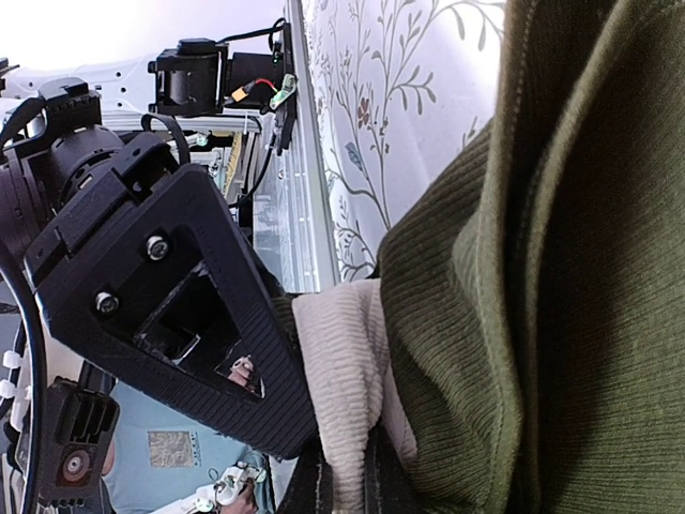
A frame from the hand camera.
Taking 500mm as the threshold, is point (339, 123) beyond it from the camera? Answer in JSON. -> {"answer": false}
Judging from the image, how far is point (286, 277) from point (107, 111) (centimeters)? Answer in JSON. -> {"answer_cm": 27.0}
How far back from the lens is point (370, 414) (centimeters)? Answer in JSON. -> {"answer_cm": 8.1}
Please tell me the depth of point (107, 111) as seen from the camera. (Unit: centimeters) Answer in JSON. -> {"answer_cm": 31.8}
